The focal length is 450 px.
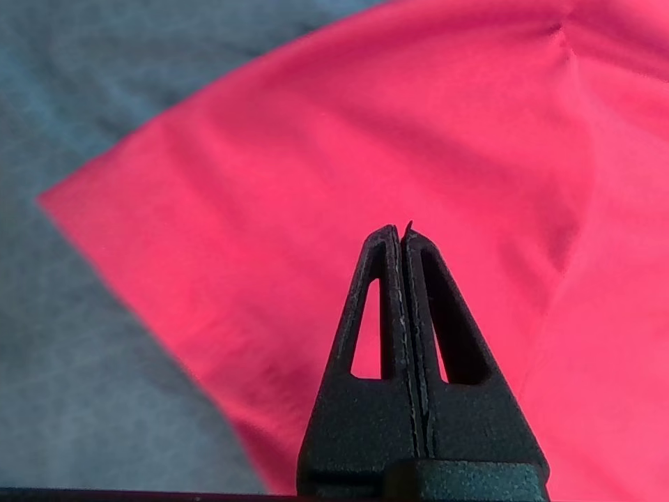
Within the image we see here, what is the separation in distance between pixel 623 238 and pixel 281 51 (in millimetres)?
151

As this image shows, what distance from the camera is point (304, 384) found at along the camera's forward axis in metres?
0.149

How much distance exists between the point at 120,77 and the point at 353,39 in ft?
0.235

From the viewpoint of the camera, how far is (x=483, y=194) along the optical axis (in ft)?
0.527

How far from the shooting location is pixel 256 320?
5.85 inches

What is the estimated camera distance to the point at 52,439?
0.150 meters

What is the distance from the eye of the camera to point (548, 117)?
0.529ft

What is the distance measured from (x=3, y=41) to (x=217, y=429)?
0.137 metres

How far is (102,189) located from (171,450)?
0.279ft

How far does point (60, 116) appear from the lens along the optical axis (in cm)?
14.2

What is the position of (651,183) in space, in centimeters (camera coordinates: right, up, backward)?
(13.1, 2.8, -18.0)

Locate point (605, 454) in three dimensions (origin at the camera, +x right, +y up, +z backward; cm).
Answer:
(11.6, -8.7, -18.7)

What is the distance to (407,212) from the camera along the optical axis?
156 millimetres

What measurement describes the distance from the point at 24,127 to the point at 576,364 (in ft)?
0.709

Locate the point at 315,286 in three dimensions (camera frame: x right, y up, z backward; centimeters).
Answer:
(-0.6, -1.2, -15.1)

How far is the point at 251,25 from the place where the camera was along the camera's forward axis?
0.461 ft

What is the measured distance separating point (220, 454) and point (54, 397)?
0.056 meters

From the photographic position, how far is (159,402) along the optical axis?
0.147 m
